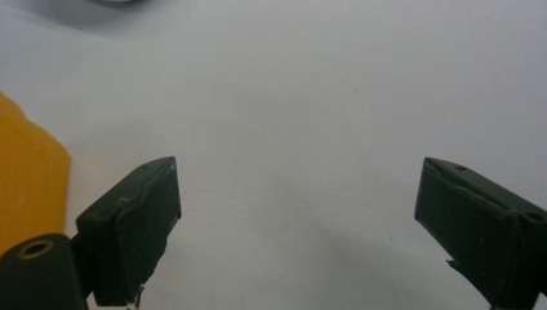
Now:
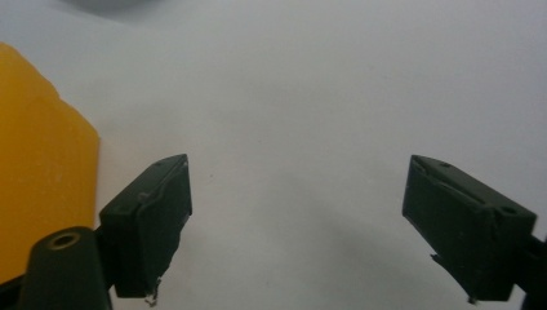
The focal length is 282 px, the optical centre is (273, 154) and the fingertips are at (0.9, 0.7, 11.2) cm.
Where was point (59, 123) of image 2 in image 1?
[25, 144]
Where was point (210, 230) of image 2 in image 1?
[195, 240]
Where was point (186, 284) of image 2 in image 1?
[169, 296]
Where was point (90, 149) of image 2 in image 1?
[60, 168]
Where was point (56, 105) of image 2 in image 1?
[21, 125]
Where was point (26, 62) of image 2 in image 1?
out of view
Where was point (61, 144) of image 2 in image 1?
[26, 165]
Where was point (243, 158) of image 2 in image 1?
[228, 167]
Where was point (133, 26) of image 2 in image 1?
[113, 40]
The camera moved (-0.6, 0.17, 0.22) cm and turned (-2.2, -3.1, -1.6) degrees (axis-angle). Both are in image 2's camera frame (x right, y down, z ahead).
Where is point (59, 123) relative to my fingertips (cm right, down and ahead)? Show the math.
In image 1: (25, 144)
Lens distortion: small
With the camera's turn undone = (25, 144) rotated by (2.2, 3.1, 1.6) degrees = (51, 127)
Disparity in x = 51 − 59 = -8 px, too small to triangulate
Depth by eye ≈ 13.0 cm
Right of the camera ≈ -10.0 cm
Down from the camera ≈ -1.5 cm
Offset = (right, down, depth) − fingertips = (-10.0, -1.5, 13.0) − (0.9, 0.7, 11.2) = (-10.9, -2.2, 1.8) cm
Would closing now pinch that exact spot? no
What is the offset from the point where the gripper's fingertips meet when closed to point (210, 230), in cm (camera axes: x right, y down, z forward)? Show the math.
In image 1: (195, 240)
Lens distortion: too large to triangulate
Depth by eye ≈ 13.8 cm
Right of the camera = (x − centre x) × depth / focal length = (210 − 273) × 13.8 / 282 = -3.1 cm
Down from the camera = (y − centre y) × depth / focal length = (230 − 154) × 13.8 / 282 = 3.7 cm
Offset = (right, down, depth) − fingertips = (-3.1, 3.7, 13.8) − (0.9, 0.7, 11.2) = (-4.0, 3.0, 2.6) cm
Would closing now pinch that exact spot? no
